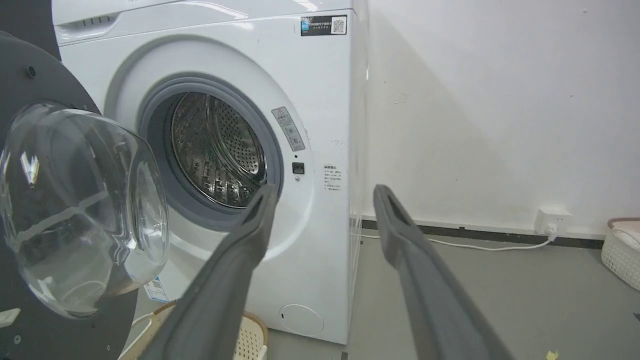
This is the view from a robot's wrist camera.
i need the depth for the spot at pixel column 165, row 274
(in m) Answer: 0.657 m
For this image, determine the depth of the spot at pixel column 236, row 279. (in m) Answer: 0.073 m
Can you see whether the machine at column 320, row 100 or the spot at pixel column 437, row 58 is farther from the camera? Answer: the spot at pixel column 437, row 58
